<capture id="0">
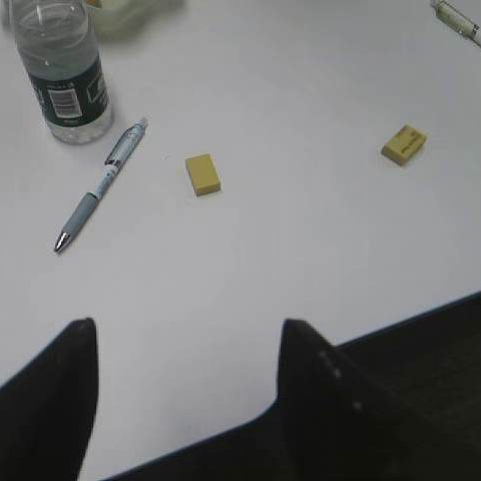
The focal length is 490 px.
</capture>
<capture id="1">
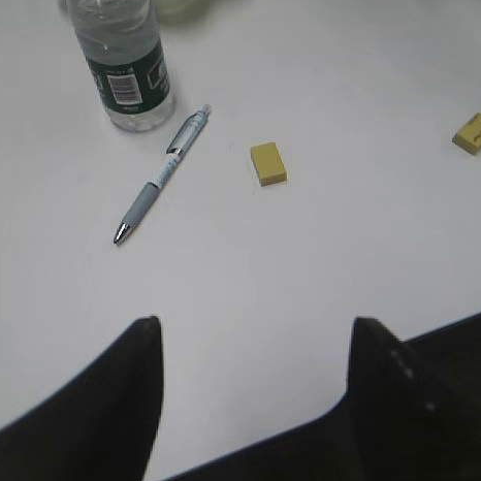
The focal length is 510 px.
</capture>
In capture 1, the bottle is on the left.
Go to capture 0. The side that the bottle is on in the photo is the left.
